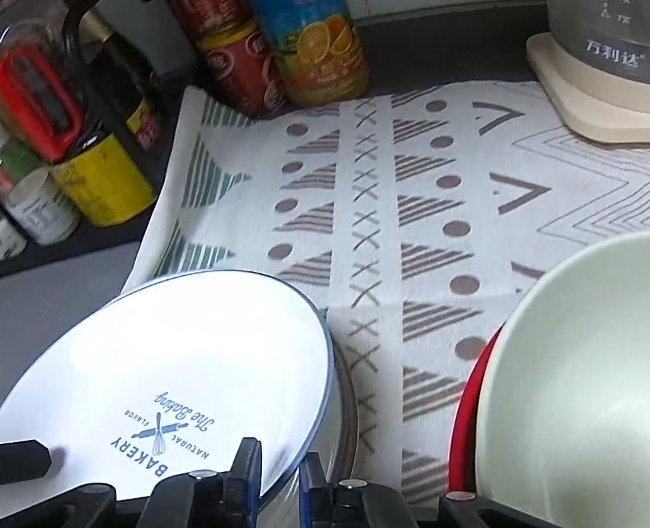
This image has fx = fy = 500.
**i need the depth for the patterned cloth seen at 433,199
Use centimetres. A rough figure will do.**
34

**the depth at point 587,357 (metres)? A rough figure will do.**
0.17

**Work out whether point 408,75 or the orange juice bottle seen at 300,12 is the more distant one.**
point 408,75

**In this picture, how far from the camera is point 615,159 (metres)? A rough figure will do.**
0.32

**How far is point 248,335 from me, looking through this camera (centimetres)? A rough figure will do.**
20

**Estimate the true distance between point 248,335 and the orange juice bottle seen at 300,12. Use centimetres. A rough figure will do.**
29

